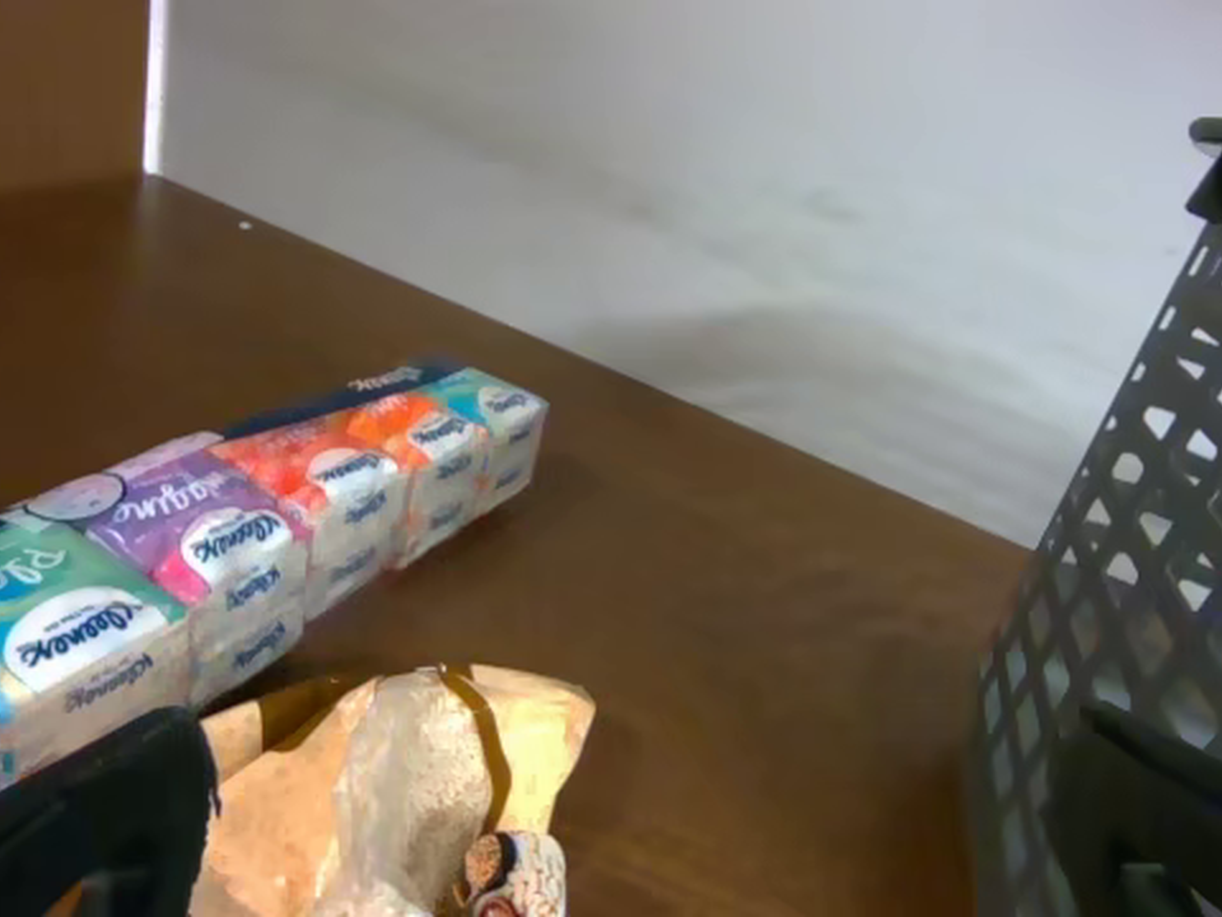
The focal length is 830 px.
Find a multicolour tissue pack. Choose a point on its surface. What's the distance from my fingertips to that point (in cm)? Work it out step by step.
Where the fingertips would meet: pixel (646, 752), depth ≈ 9.5 cm
Multicolour tissue pack: pixel (100, 610), depth ≈ 22.6 cm
Ahead = object depth - fingertip depth = 22.6 - 9.5 = 13.1 cm
Right of the fingertips ≈ -15.2 cm
Down from the fingertips ≈ 0.8 cm
Straight-line distance = √(ahead² + right² + down²) = √(13.1² + (-15.2)² + 0.8²) = 20.1 cm
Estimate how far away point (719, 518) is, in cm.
50.8
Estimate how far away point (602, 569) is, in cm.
42.5
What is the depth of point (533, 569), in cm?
40.6
